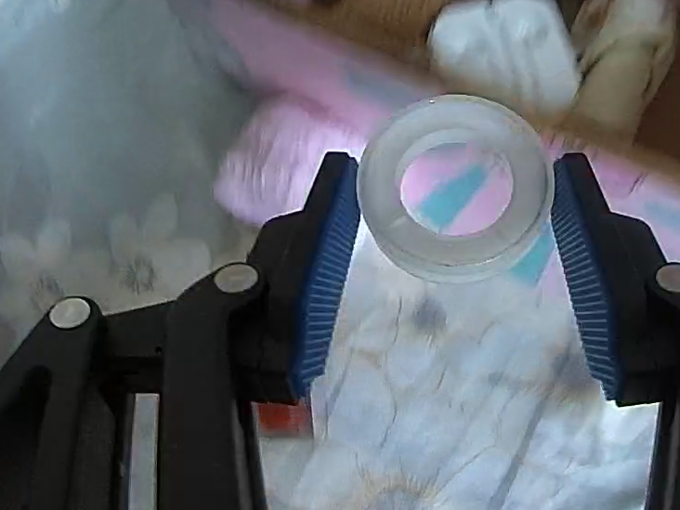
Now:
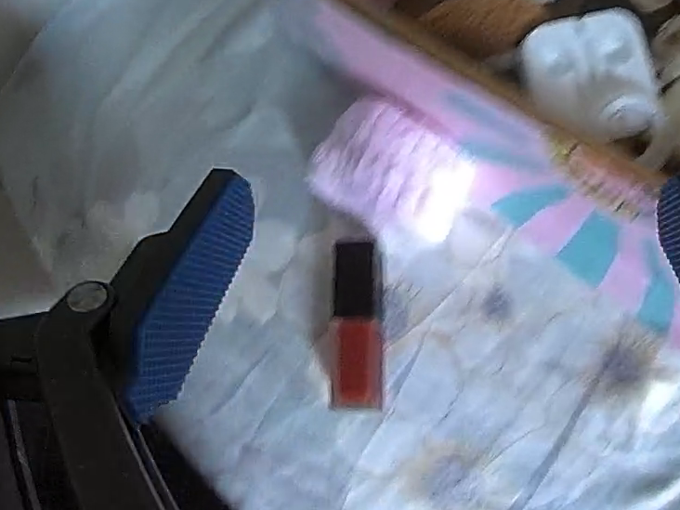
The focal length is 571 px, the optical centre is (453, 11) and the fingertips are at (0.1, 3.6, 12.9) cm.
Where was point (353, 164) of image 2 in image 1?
[259, 169]
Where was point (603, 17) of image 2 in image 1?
[516, 1]
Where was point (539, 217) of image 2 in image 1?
[465, 214]
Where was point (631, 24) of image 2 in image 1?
[546, 7]
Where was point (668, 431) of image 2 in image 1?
[637, 439]
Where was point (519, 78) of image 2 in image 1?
[430, 67]
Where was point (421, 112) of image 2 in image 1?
[326, 109]
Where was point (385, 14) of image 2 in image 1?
[290, 14]
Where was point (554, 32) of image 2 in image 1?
[464, 19]
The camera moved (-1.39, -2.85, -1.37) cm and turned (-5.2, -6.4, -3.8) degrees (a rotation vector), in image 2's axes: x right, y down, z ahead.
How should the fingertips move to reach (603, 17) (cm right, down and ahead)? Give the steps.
In image 1: (516, 1)
Lens distortion: small
With the camera's turn undone = (516, 1) rotated by (5.2, 6.4, 3.8) degrees = (584, -45)
Parallax in y = -45 − 17 = -62 px
Pixels from centre = -45 − 11 = -56 px
Depth = (focal length × move down − pixels from centre × move ahead) ÷ parallax = (571 × (-2.85) − (-56) × (-1.37)) ÷ (-62) = (-1627.35 − 76.72) ÷ (-62) = -1704.07 ÷ (-62) = 27.5 cm
Right of the camera = (x − centre x) × depth ÷ focal length = (603 − 453) × 27.5 ÷ 571 = 7.2 cm
Down from the camera = (y − centre y) × depth ÷ focal length = (17 − 11) × 27.5 ÷ 571 = 0.3 cm
Offset = (right, down, depth) − fingertips = (7.2, 0.3, 27.5) − (0.1, 3.6, 12.9) = (7.1, -3.3, 14.6) cm
Between the fingers? no
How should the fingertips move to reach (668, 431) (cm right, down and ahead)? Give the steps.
In image 1: (637, 439)
Lens distortion: too large to triangulate
Estimated depth ≈ 17.7 cm
Right of the camera ≈ 9.0 cm
Down from the camera ≈ 17.5 cm
Offset = (right, down, depth) − fingertips = (9.0, 17.5, 17.7) − (0.1, 3.6, 12.9) = (8.9, 13.9, 4.8) cm
Between the fingers? no
